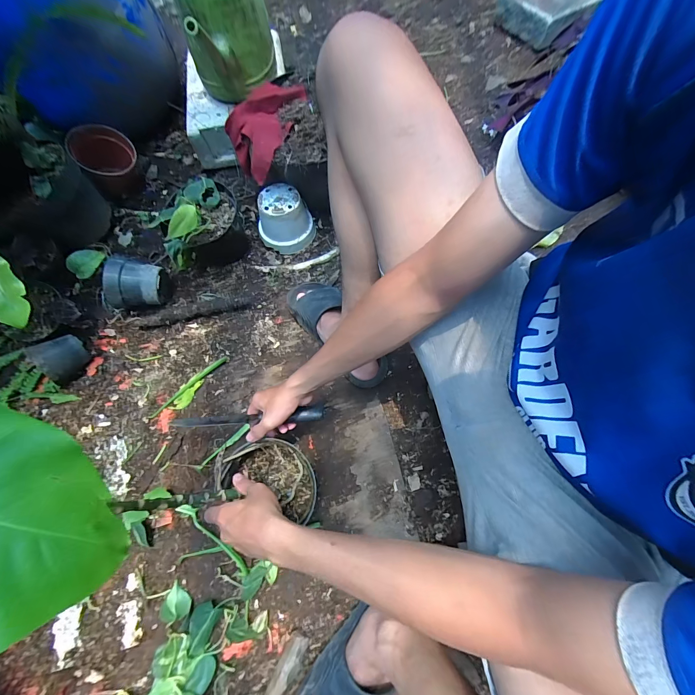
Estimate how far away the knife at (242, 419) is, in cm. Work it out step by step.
Edge pixels: (174, 426), (326, 410)
Physical size across the line of sight ≈ 26.2 cm
Size in the image = √((326 − 174)² + (426 − 410)²) = 153 px
Focal length ≈ 330 px
Distance = focal length × physical size / size in the image = 330 × 26.2 / 153 = 56.5 cm
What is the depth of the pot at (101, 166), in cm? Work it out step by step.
Edge pixels: (78, 126), (137, 194)
Physical size across the line of sight ≈ 23.6 cm
Size in the image = √((137 − 78)² + (194 − 126)²) = 90 px
Distance = focal length × physical size / size in the image = 330 × 23.6 / 90 = 86.5 cm
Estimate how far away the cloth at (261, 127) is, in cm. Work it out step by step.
Edge pixels: (303, 86), (257, 184)
Physical size across the line of sight ≈ 23.6 cm
Size in the image = √((303 − 257)² + (184 − 86)²) = 108 px
Distance = focal length × physical size / size in the image = 330 × 23.6 / 108 = 72.1 cm
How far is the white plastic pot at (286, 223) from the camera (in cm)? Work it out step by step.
Edge pixels: (286, 183), (286, 255)
Physical size across the line of sight ≈ 17.1 cm
Size in the image = 255 − 183 = 72 px
Distance = focal length × physical size / size in the image = 330 × 17.1 / 72 = 78.4 cm
